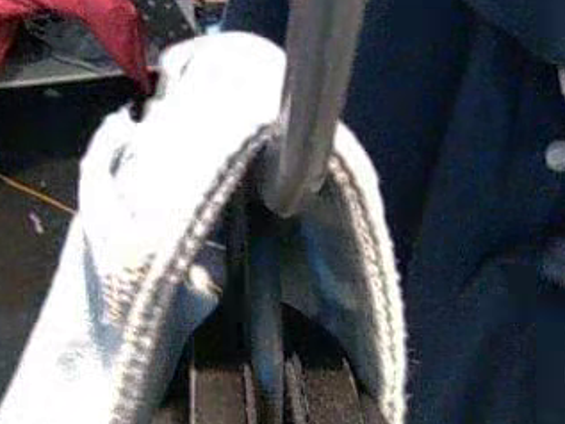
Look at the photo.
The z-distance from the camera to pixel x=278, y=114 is 7.5 cm.
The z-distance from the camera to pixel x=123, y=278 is 8.3 cm.
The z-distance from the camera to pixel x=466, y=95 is 26.8 cm.
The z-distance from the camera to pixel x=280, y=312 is 8.7 cm.
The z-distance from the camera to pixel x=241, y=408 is 7.7 cm.
